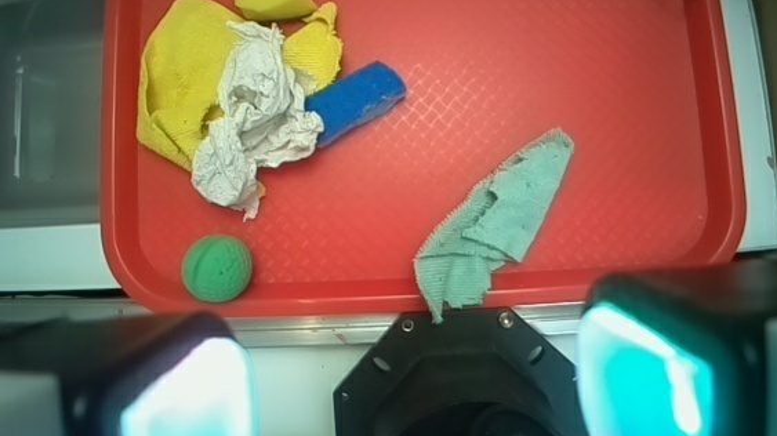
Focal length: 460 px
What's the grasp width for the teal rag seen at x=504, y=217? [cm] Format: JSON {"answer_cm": 5.2}
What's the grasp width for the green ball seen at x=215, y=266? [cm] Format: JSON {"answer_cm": 4.1}
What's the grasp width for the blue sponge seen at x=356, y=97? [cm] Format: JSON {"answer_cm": 3.2}
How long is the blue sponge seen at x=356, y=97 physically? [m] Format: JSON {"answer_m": 0.057}
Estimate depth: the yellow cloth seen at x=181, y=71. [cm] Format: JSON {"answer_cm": 29.5}
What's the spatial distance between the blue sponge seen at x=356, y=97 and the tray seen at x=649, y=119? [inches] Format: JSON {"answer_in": 8.0}
